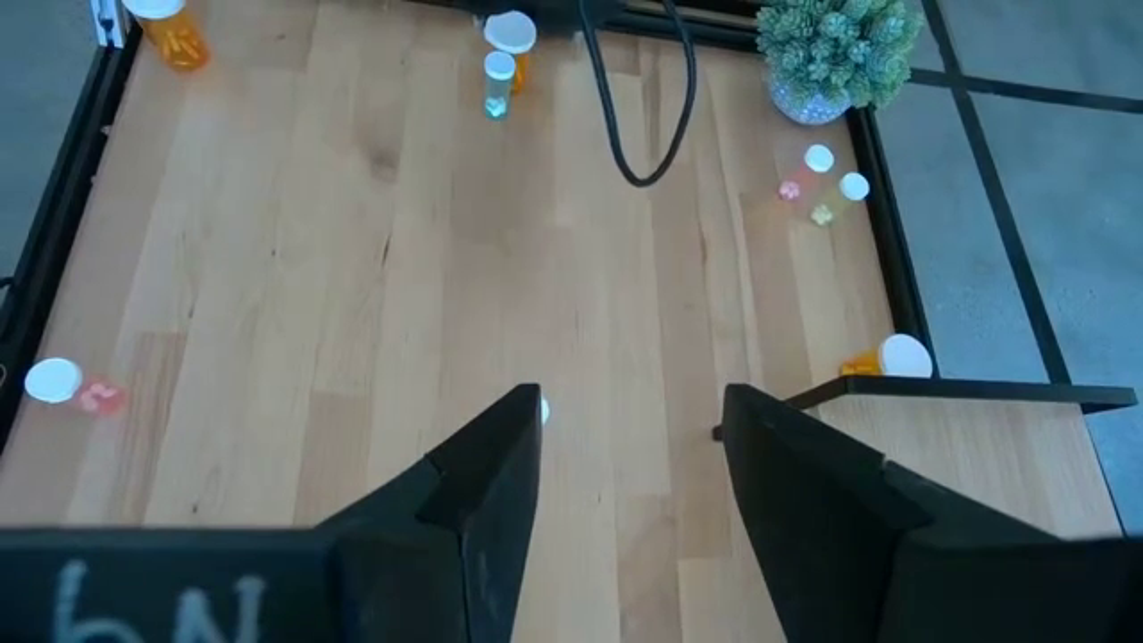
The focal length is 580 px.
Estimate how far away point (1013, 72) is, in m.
2.139
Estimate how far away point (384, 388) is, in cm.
45.1
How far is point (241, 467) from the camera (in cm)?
41.1
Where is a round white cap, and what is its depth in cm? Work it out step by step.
Pixel: (54, 381)
Edge pixels: (53, 358), (53, 402)
Span in the image = 402 - 358 = 44 px
Physical span: about 2.8 cm
Depth = focal length * physical span / span in the image = 580 * 2.8 / 44 = 36.9 cm
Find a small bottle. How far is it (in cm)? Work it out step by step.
Pixel: (497, 61)
Edge pixels: (500, 52), (500, 118)
Span in the image = 118 - 52 = 66 px
Physical span: about 6.3 cm
Depth = focal length * physical span / span in the image = 580 * 6.3 / 66 = 55.4 cm
